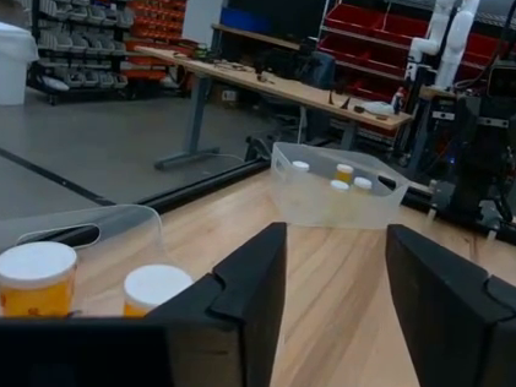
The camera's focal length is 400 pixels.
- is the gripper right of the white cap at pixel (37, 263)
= yes
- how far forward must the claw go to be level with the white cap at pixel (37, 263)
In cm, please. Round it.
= 12
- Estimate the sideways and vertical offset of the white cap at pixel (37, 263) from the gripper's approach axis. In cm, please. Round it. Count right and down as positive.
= (-18, 8)
